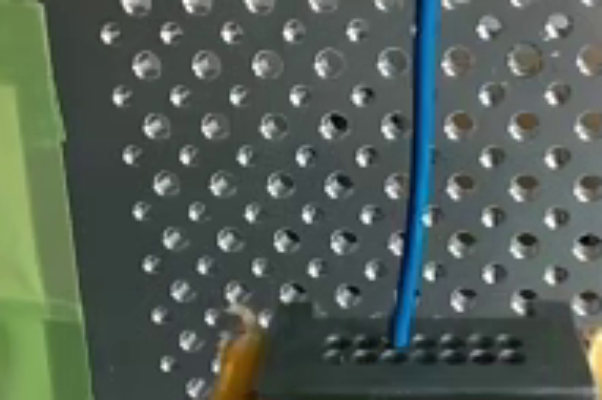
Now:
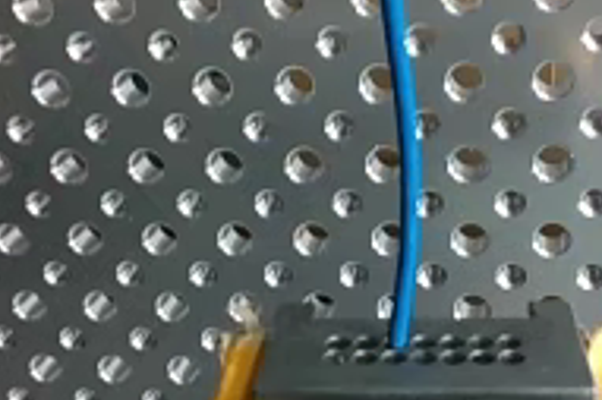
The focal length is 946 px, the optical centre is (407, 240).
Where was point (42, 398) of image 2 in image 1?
out of view
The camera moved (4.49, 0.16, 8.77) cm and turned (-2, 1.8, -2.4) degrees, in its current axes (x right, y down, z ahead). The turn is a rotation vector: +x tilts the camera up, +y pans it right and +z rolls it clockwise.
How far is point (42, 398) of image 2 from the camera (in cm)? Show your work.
In image 1: out of view, so can't triangulate
Estimated depth ≈ 27.2 cm
